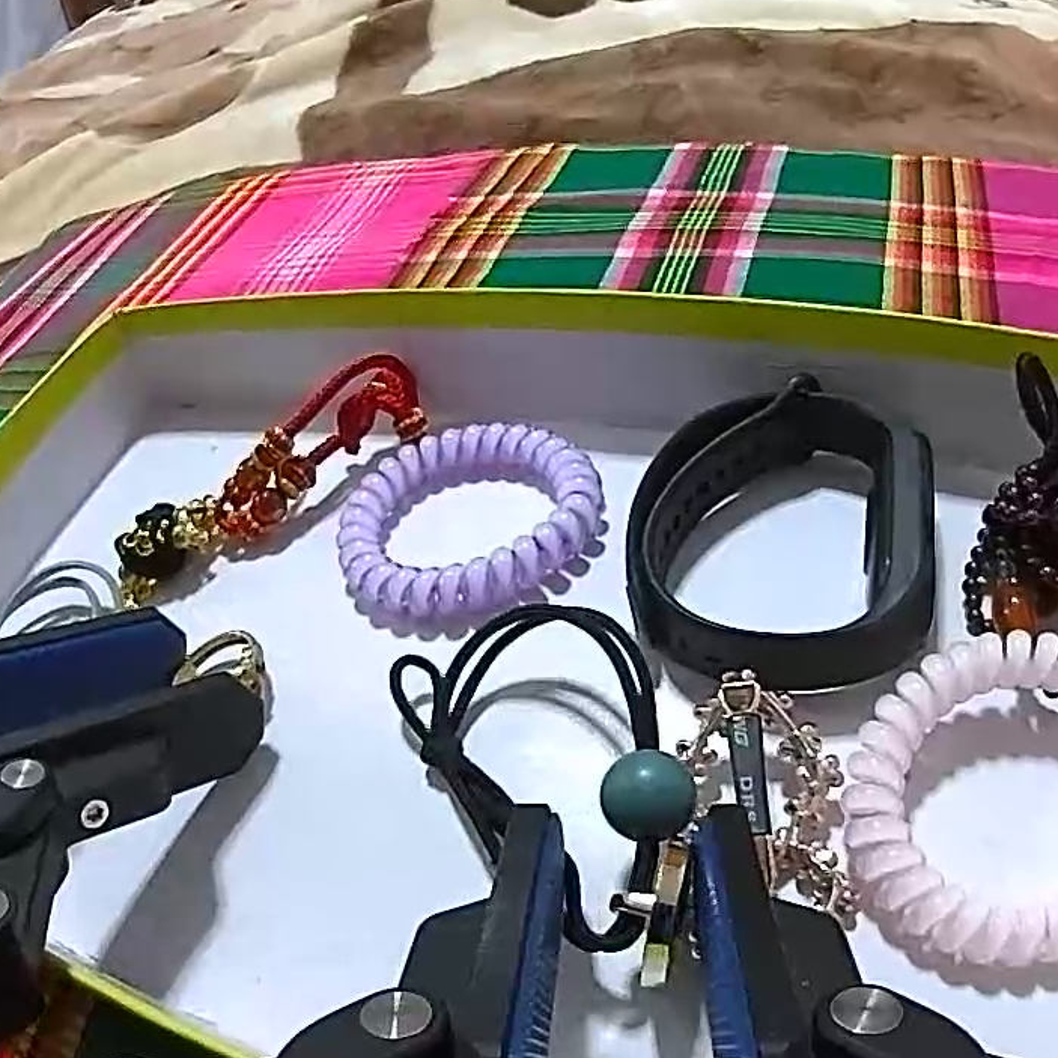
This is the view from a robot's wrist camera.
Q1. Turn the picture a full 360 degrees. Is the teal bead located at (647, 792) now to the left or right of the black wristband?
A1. Left

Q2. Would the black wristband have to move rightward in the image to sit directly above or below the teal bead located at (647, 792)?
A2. No

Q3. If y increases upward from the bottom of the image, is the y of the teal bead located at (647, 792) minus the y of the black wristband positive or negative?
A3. Negative

